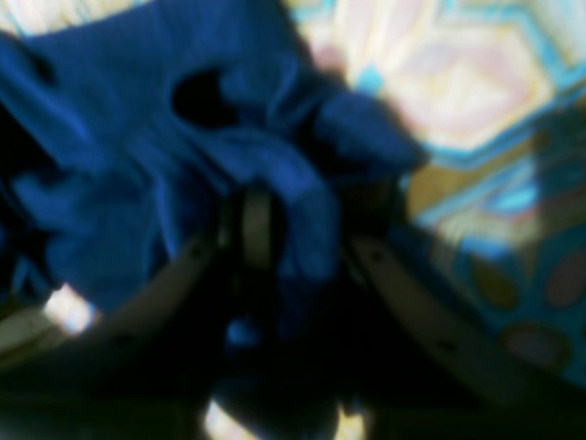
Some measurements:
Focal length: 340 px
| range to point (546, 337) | 0.093 metres |
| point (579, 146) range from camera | 0.076 metres |
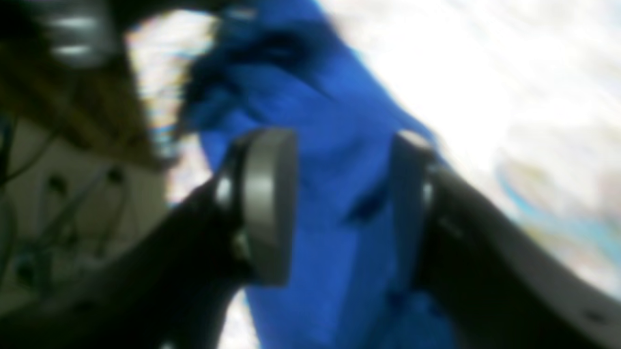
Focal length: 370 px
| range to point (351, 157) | 0.267 metres |
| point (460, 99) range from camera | 0.236 metres |
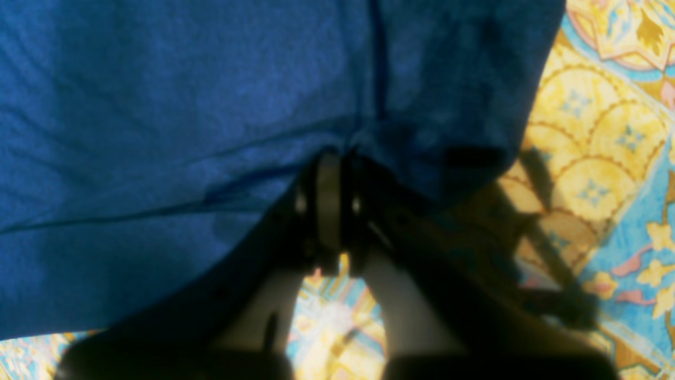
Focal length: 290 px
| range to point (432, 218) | 0.137 metres |
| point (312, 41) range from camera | 0.145 metres |
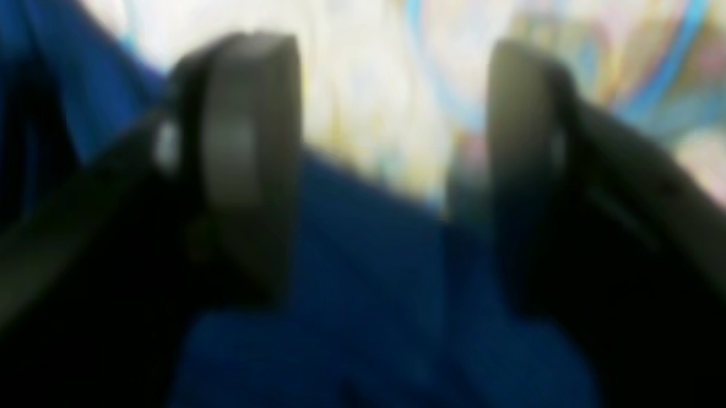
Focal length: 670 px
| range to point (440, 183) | 0.214 metres |
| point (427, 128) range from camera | 0.213 metres |
